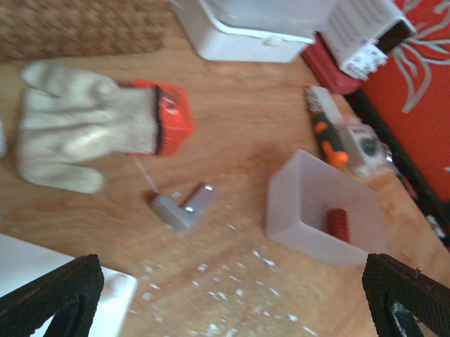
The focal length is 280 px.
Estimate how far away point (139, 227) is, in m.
0.275
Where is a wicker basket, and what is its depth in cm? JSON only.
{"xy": [38, 28], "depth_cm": 26.5}
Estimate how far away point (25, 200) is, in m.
0.236
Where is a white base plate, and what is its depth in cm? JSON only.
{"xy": [25, 261], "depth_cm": 20.5}
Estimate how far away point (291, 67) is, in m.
0.604
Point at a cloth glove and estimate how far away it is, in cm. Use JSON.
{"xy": [80, 119], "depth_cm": 25.2}
